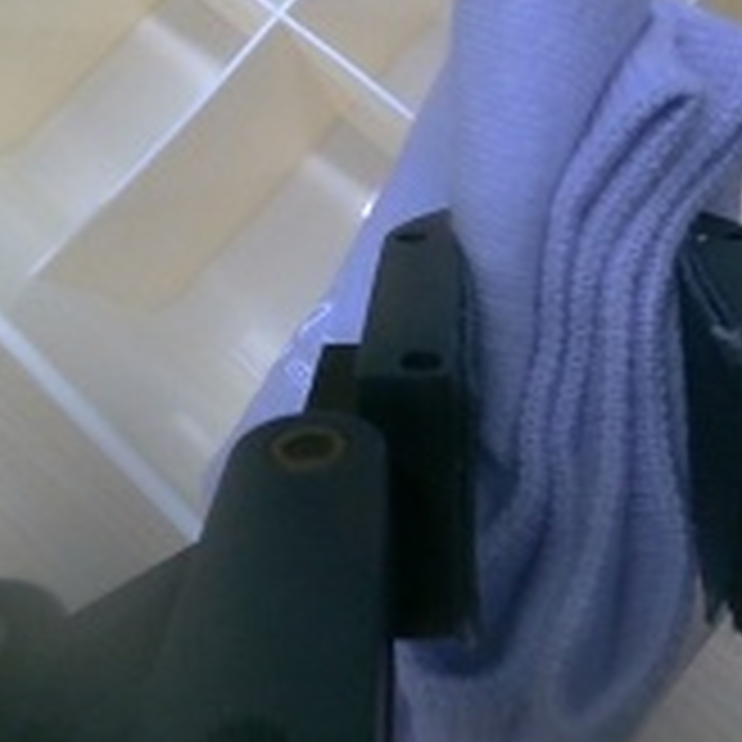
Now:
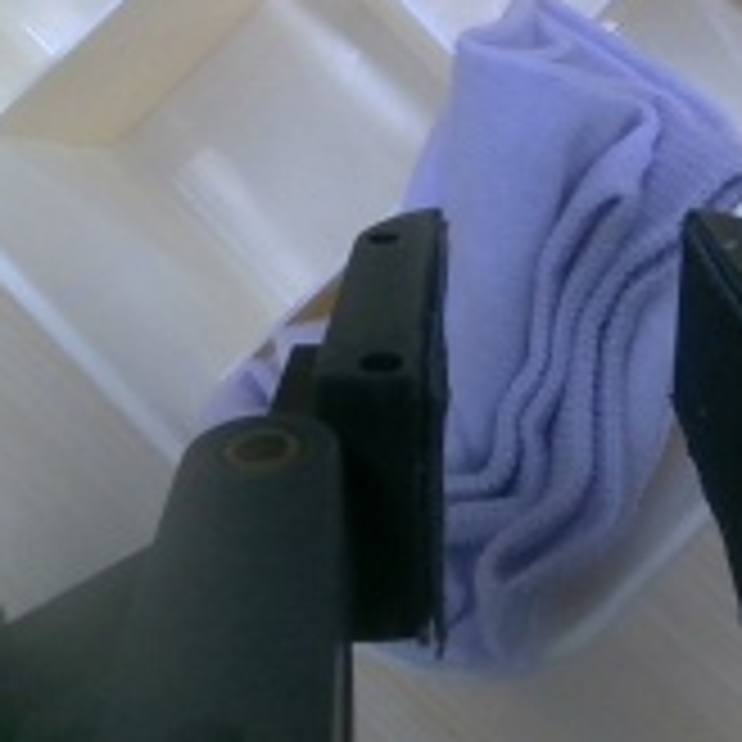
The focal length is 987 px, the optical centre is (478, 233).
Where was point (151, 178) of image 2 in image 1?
[195, 340]
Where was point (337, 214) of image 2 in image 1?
hidden
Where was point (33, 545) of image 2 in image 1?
hidden
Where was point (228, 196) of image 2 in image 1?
[269, 351]
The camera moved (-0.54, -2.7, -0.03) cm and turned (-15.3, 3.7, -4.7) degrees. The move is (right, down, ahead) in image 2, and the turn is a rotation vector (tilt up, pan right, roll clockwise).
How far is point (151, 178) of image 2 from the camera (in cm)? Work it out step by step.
In image 1: (195, 340)
Lens distortion: small
With the camera's turn undone = (195, 340) rotated by (15.3, -3.7, 4.7) degrees = (124, 47)
Shift in y = 47 − 178 = -131 px
Pixels from centre = 47 − 233 = -186 px
Depth = (focal length × move down − pixels from centre × move ahead) ÷ shift = (987 × (-2.7) − (-186) × (-0.03)) ÷ (-131) = (-2664.9 − 5.58) ÷ (-131) = -2670.48 ÷ (-131) = 20.4 cm
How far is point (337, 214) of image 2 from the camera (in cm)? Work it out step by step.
In image 1: hidden, so can't triangulate
Depth ≈ 20.5 cm
